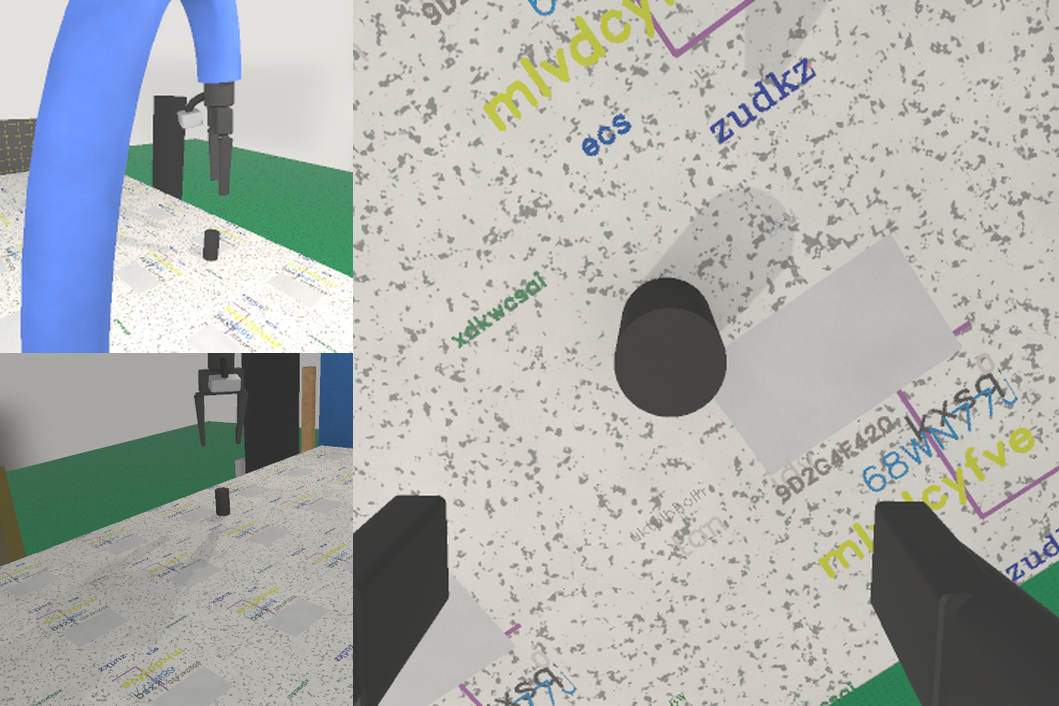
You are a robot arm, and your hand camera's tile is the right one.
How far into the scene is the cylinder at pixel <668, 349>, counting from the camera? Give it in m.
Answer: 0.228
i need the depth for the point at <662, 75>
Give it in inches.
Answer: 10.5
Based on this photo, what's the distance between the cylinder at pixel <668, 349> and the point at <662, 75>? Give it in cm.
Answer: 9.9
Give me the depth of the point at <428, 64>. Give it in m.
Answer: 0.260
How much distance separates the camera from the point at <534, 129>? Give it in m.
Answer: 0.267
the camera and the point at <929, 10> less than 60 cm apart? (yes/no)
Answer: Yes
